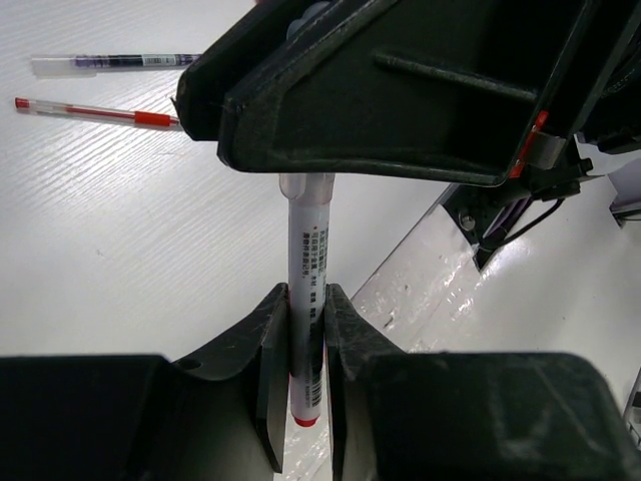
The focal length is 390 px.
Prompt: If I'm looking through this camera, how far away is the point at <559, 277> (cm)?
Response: 63 centimeters

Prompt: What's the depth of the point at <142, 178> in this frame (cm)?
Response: 34 centimeters

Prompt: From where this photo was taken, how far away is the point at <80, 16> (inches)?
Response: 13 inches

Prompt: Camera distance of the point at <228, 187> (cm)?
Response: 38 centimeters

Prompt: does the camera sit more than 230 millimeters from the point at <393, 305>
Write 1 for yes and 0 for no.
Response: 1

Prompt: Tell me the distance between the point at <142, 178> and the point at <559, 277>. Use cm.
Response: 62 centimeters

